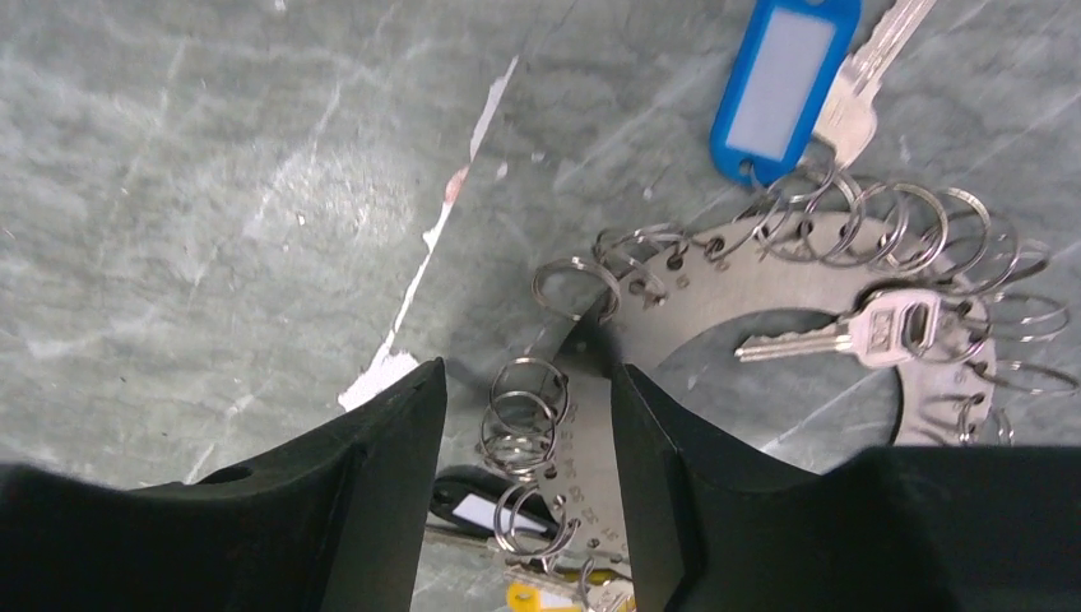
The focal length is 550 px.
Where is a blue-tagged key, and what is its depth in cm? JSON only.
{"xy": [801, 31], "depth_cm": 12.1}
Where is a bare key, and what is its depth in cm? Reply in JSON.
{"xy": [864, 337], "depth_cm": 15.6}
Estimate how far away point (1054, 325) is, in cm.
15.9
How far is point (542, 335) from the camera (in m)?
0.15
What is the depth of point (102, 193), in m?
0.13
